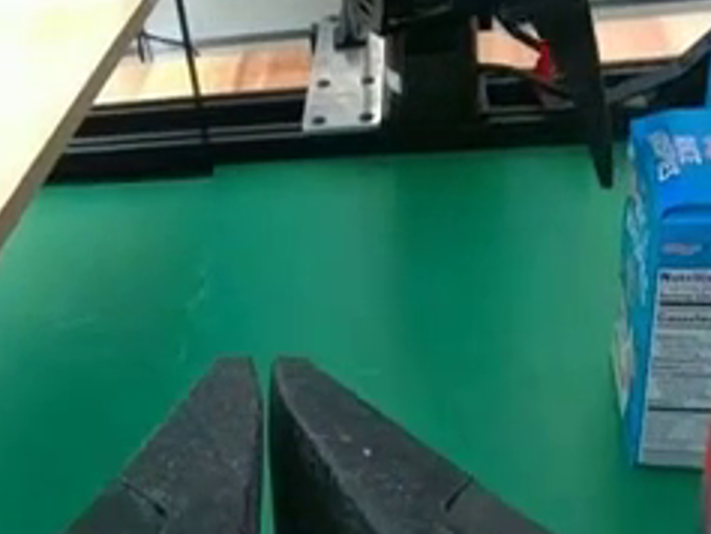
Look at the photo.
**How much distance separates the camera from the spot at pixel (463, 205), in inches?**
Around 22.7 inches.

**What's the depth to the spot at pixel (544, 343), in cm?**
Around 48.0 centimetres.

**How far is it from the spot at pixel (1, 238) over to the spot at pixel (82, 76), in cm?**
Around 11.7 centimetres.

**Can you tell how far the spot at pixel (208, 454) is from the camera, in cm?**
Around 7.9 centimetres.

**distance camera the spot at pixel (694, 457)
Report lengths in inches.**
Around 16.1 inches.

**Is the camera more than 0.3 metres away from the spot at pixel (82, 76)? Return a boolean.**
True

